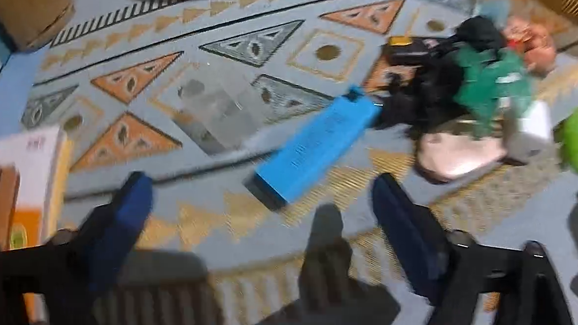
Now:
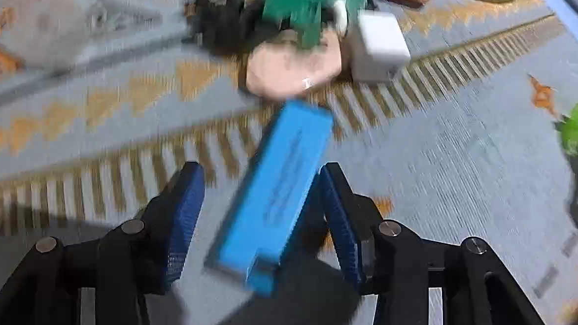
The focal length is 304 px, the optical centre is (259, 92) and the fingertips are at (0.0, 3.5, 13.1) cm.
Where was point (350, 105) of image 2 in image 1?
[510, 183]
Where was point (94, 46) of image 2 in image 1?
[268, 125]
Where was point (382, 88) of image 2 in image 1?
[529, 164]
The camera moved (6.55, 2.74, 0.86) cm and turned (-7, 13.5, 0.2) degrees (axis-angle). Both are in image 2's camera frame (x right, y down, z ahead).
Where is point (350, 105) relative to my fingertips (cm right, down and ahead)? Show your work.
Same point in image 1: (510, 183)
Lens distortion: too large to triangulate
Depth by eye ~ 15.0 cm
Right of the camera ~ 4.7 cm
Down from the camera ~ 0.7 cm
Offset = (right, down, depth) - fingertips = (4.7, 0.7, 15.0) - (0.0, 3.5, 13.1) = (4.7, -2.8, 1.9) cm
Would closing now pinch that exact spot? no
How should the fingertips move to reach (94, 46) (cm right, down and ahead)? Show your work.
Same point in image 1: (268, 125)
Lens distortion: too large to triangulate
Depth by eye ~ 16.5 cm
Right of the camera ~ -10.1 cm
Down from the camera ~ -2.8 cm
Offset = (right, down, depth) - fingertips = (-10.1, -2.8, 16.5) - (0.0, 3.5, 13.1) = (-10.1, -6.3, 3.4) cm
Would closing now pinch that exact spot? no
